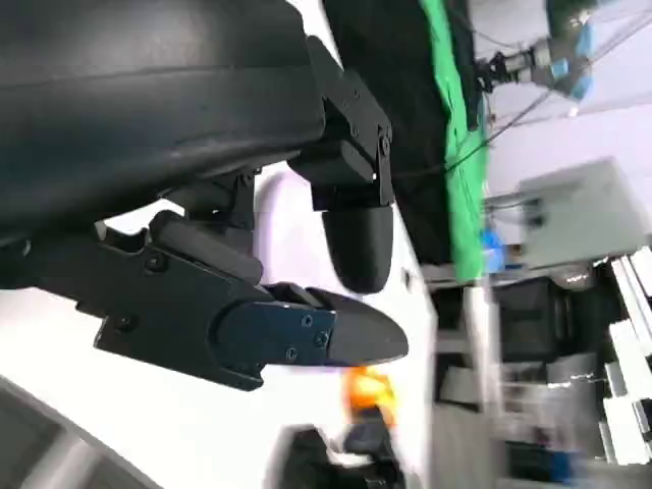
i need the depth for point (400,85) About 0.82 m.
Let me know the depth of point (508,359). About 2.10 m.
Tell me by how much point (526,96) is farther from the camera than point (549,186). About 0.46 m.
Is the gap between the camera and point (593,130) smaller than 1 m? No.
Which has the lower depth value, point (634,143) or point (293,276)? Point (293,276).
what's the real distance point (549,186) to point (508,359) About 1.01 m.
Point (634,143) and point (400,85): distance? About 1.81 m.
